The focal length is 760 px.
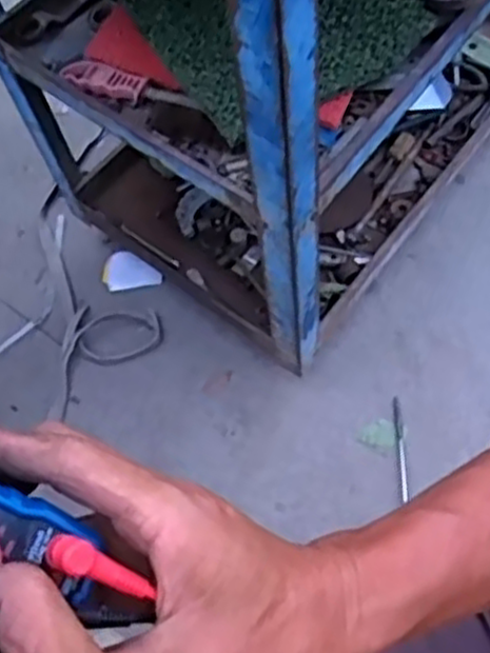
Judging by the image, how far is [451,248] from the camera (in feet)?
3.366

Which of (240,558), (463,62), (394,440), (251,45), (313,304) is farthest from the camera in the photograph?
(463,62)

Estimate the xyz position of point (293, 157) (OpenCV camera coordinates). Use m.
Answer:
(0.035, -0.120, 0.532)

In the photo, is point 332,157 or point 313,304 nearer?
point 332,157

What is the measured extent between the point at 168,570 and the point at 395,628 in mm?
97

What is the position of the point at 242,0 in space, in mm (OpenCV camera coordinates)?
(-1, -184, 412)

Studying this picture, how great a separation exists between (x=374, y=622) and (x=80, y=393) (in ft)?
2.375

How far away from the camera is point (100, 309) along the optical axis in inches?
40.09

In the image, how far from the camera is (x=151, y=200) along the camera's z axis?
0.988m

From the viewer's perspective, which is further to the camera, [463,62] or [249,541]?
[463,62]

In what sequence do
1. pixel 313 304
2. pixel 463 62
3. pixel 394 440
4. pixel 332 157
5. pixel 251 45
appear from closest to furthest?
pixel 251 45
pixel 332 157
pixel 313 304
pixel 394 440
pixel 463 62

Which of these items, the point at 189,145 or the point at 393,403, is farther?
the point at 393,403

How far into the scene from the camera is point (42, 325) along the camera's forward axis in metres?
1.029

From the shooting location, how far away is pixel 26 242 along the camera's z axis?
1086 millimetres

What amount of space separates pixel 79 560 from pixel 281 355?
62.8 cm

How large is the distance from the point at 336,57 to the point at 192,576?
0.505 meters

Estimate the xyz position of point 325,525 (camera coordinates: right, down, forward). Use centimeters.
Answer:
(9.0, 22.2, 89.5)

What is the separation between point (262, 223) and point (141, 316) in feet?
1.327

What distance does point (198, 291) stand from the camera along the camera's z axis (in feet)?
3.091

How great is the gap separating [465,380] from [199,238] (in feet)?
1.232

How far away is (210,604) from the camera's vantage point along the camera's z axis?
0.277 meters

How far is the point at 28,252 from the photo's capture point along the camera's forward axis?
107.8 centimetres

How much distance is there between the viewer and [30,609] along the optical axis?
237 mm
